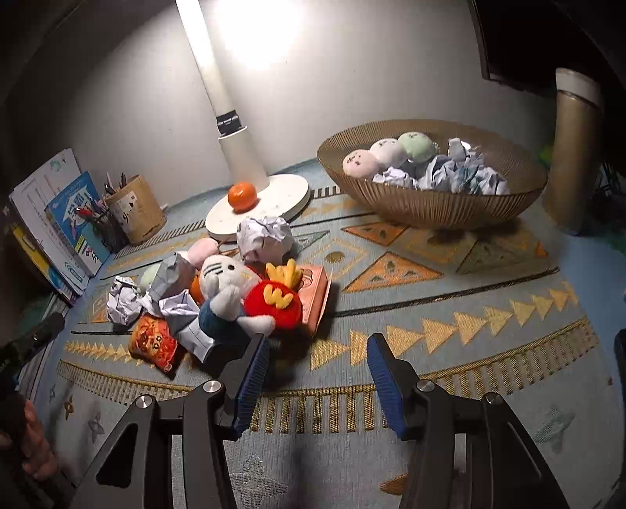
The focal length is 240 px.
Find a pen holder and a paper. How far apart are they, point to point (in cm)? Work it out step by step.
Pen holder: pixel (133, 205), depth: about 33.7 cm
Paper: pixel (264, 241), depth: about 20.0 cm
Gap in the image plane: about 31.0 cm
Depth gap = 33.7 - 20.0 = 13.7 cm
Total distance = sqrt(gap in the image plane^2 + depth gap^2) = sqrt(31.0^2 + 13.7^2) = 33.9 cm
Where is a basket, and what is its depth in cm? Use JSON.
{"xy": [422, 209], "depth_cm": 16.4}
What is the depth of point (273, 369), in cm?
16.2
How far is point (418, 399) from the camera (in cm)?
6.8
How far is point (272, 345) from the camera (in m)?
0.176
